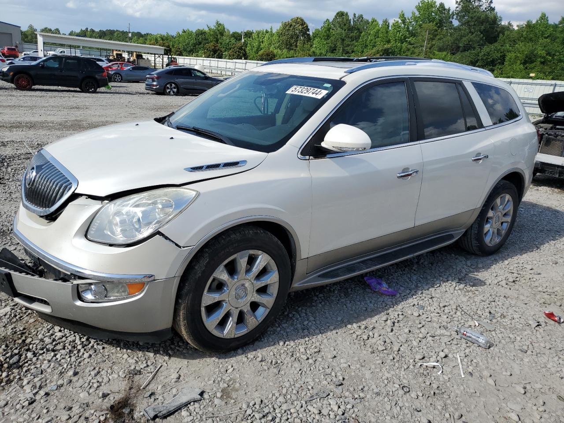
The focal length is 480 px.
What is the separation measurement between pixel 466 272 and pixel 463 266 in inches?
5.7

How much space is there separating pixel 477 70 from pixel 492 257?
203cm

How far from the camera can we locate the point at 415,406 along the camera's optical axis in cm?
287

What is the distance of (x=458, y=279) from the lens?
4.66m

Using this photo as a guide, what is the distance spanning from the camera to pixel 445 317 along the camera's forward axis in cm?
393

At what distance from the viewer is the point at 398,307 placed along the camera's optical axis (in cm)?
402

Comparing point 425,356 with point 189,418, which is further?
point 425,356

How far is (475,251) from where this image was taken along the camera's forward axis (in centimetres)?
515

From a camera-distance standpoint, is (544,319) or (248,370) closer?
(248,370)

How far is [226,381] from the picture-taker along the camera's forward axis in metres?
2.95

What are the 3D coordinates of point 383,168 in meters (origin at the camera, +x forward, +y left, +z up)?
(3.70, -0.78, 0.33)

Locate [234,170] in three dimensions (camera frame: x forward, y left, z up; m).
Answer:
(3.02, 0.30, 0.26)

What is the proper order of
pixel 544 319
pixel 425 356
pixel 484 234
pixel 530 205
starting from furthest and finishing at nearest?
pixel 530 205, pixel 484 234, pixel 544 319, pixel 425 356

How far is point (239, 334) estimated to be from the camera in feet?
10.4

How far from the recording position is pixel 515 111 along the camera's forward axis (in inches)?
205

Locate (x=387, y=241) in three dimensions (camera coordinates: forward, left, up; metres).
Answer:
(4.03, -0.89, -0.25)

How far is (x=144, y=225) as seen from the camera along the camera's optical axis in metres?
2.69

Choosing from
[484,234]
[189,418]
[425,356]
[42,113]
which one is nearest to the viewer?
[189,418]

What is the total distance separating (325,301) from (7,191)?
4.55 m

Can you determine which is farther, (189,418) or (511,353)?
(511,353)

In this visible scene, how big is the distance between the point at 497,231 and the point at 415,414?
3.07m

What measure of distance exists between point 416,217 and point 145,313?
8.02 feet

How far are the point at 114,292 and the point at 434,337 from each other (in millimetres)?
2343
